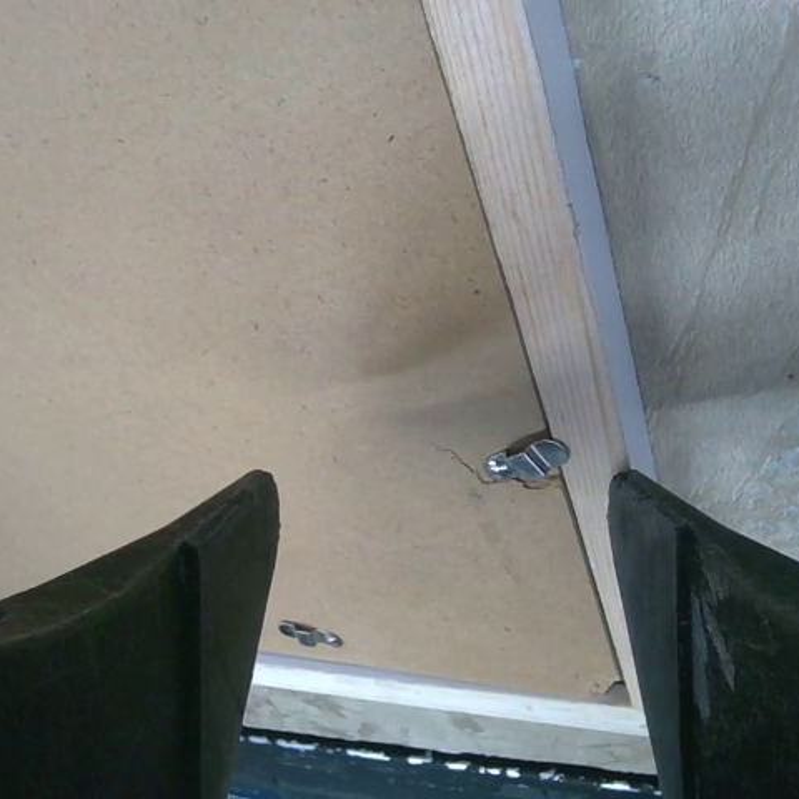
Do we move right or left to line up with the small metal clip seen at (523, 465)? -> right
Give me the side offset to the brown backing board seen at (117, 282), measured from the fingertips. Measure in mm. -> left 79 millimeters
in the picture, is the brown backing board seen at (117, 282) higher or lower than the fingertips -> higher
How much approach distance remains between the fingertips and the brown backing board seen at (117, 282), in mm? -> 51 millimeters
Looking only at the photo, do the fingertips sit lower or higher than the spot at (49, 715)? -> higher
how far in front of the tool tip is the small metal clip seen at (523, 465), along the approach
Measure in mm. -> 10 millimeters
